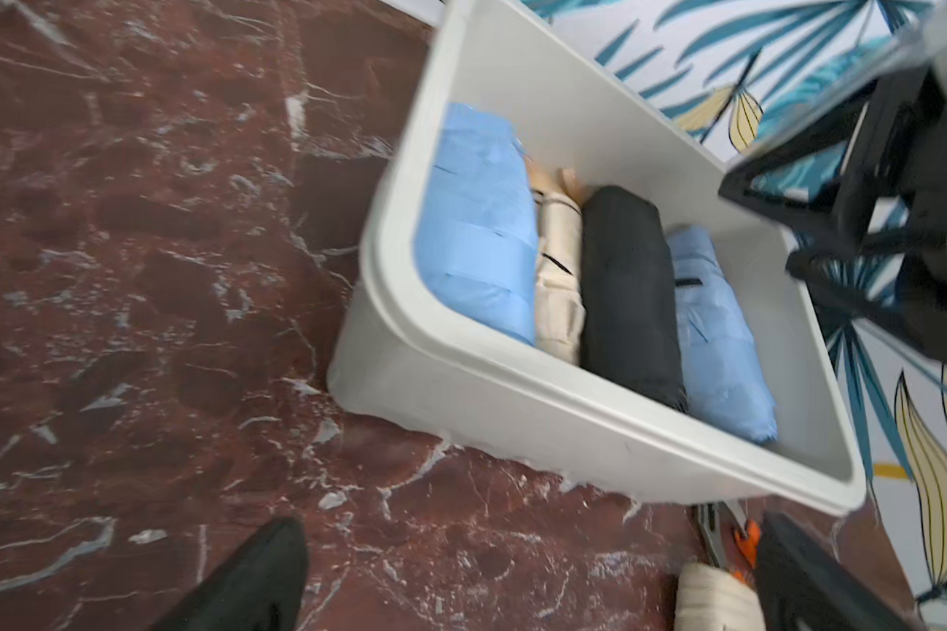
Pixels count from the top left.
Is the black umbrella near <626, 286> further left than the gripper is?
nope
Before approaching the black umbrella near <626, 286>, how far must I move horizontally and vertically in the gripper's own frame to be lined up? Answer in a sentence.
In gripper coordinates, pointing the fingers straight at the black umbrella near <626, 286> calls for a shift of 57 mm right and 50 mm down.
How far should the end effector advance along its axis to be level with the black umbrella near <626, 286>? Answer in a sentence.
Along where the gripper points, the separation between its tips and the black umbrella near <626, 286> is 177 mm.
